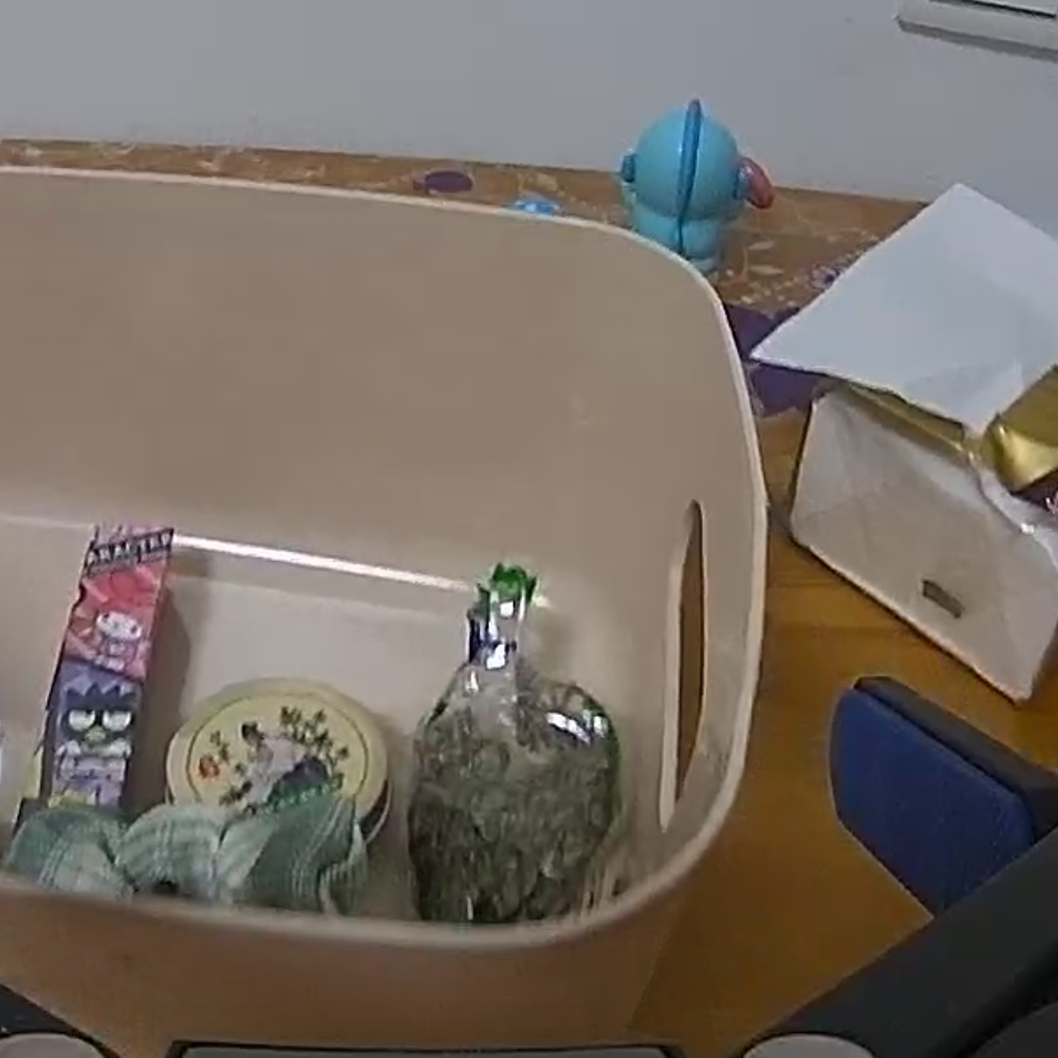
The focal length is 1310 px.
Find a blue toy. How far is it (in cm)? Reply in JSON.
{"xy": [682, 186], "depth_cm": 50.9}
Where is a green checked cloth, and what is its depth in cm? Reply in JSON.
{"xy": [291, 857], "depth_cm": 23.0}
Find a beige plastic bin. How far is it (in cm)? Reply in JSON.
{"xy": [359, 398], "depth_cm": 34.8}
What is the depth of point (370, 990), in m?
0.162
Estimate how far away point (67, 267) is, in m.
0.338
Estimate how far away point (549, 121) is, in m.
0.610
